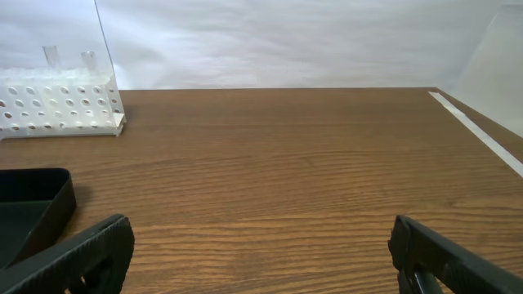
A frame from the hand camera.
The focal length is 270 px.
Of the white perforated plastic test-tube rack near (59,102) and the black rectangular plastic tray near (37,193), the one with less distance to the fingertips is the black rectangular plastic tray.
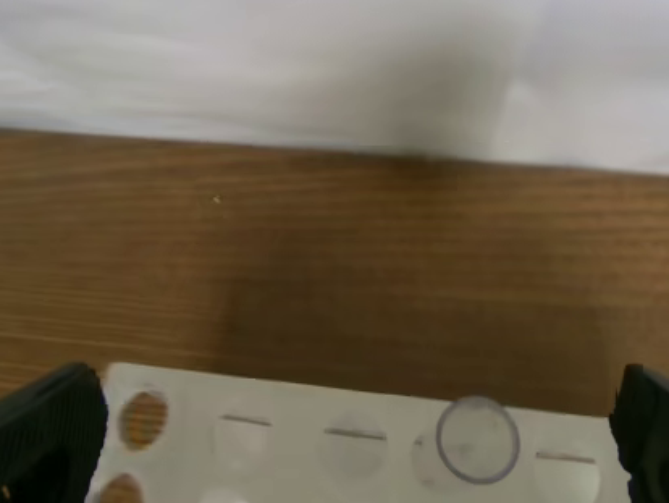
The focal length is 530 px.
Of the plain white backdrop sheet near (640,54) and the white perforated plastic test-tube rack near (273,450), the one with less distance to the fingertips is the white perforated plastic test-tube rack.
